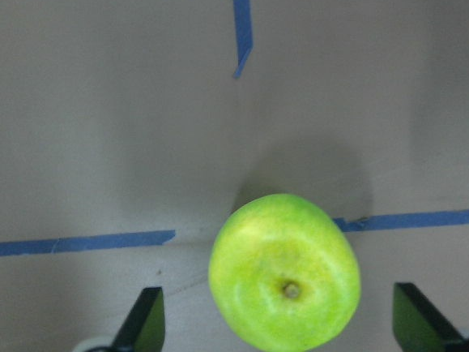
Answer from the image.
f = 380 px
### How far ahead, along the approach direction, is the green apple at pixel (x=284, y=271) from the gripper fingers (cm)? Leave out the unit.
3.0

